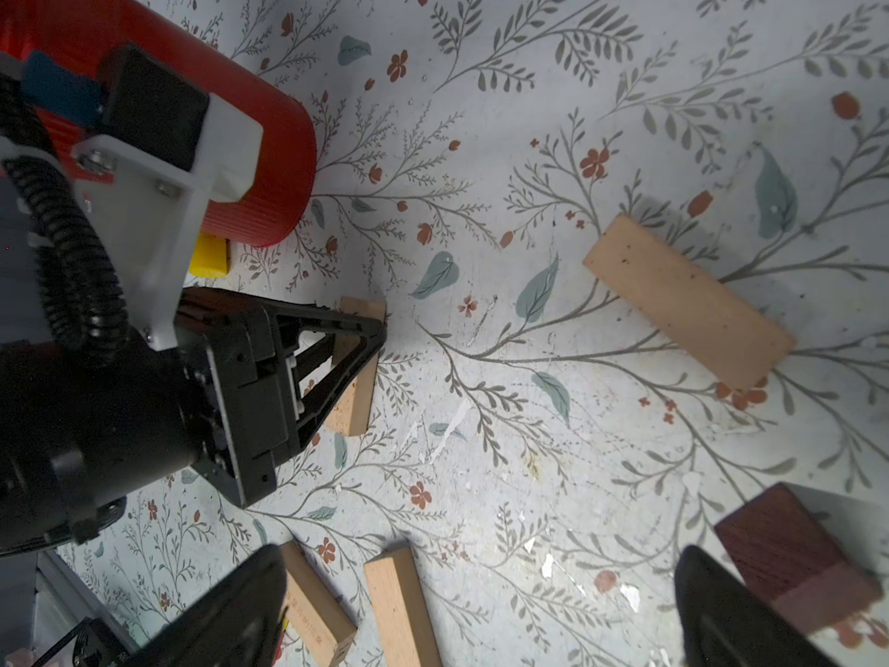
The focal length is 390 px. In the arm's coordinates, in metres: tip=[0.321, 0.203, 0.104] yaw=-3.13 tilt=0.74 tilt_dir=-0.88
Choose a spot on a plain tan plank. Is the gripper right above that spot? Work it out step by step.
Plain tan plank: at (690, 305)
Spot straight below the gripper: (582, 479)
Error right in the image ≈ 0.046 m
Error up in the image ≈ 0.067 m
Image right, in the arm's axes = (cos(yaw), sin(yaw)) = (cos(-3.13), sin(-3.13)) = (-1.000, -0.012)
Image up, in the arm's axes = (-sin(yaw), cos(yaw)) = (0.012, -1.000)
Move = error right × image right + error up × image up = 0.046 × (-1.000, -0.012) + 0.067 × (0.012, -1.000) = (-0.045, -0.068) m
New position = tip + move = (0.321, 0.203) + (-0.045, -0.068) = (0.276, 0.135) m
Distance to move = √((-0.045)² + (-0.068)²) = 0.082 m
Lined up (within 0.02 m)? 0.082 ≥ 0.02, so no
